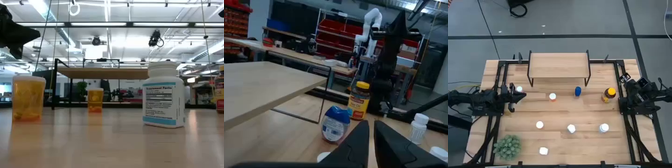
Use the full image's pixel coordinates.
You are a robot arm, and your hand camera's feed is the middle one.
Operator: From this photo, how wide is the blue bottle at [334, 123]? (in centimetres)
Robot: 6.8 cm
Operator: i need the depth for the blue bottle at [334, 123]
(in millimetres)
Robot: 437 mm
